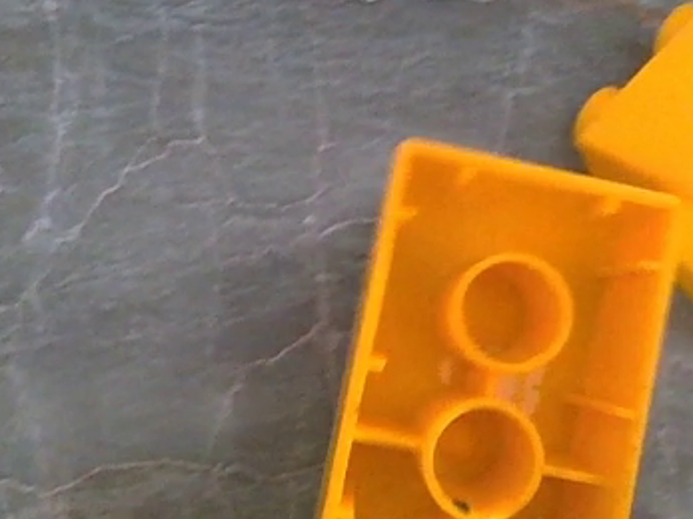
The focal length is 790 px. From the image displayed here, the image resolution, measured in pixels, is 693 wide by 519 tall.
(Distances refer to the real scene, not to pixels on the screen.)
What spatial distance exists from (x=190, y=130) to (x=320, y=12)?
0.024m

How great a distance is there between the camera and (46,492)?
0.333 ft

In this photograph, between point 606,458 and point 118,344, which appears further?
point 118,344

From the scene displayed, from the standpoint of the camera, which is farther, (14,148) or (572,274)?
(14,148)

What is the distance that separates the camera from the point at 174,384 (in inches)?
4.07

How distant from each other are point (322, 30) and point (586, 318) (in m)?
0.053

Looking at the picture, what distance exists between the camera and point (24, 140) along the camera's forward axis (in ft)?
0.345

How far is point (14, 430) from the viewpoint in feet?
0.335

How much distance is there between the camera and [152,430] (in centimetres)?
10.3

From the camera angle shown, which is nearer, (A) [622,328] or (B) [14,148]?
(A) [622,328]

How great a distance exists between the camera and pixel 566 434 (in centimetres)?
8.6

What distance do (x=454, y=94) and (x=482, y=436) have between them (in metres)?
0.047

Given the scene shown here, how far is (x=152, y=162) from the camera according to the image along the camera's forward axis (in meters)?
0.106

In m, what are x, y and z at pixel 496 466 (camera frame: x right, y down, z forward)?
(0.016, 0.023, 0.085)

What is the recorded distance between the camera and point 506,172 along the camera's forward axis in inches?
3.18

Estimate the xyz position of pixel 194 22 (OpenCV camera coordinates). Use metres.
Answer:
(-0.021, -0.032, 0.107)

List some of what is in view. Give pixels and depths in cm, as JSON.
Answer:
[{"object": "yellow brick", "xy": [490, 458], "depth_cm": 8.6}]
